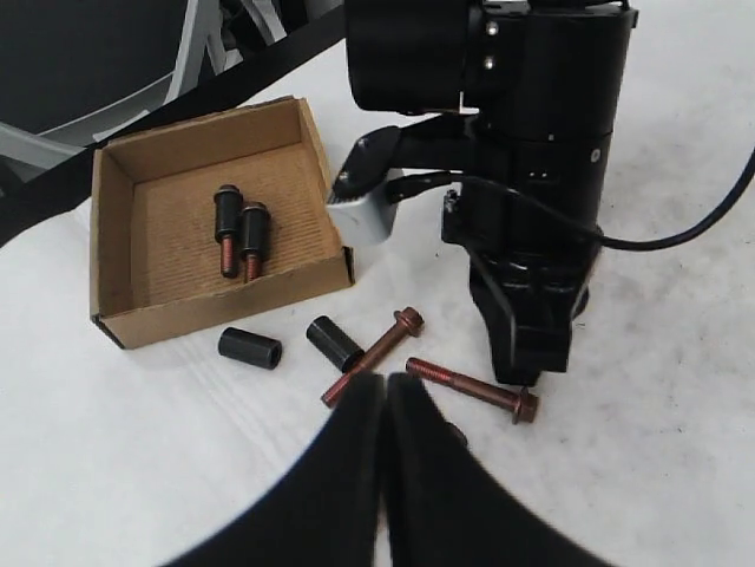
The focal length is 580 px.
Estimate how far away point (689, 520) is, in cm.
27.3
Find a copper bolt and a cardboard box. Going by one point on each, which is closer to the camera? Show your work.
Copper bolt: pixel (409, 321), depth ~ 33.8 cm
Cardboard box: pixel (158, 284), depth ~ 38.7 cm
Comparison: 33.8 < 38.7
Closer to the camera: copper bolt
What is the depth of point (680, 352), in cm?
32.4
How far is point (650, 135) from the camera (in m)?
0.428
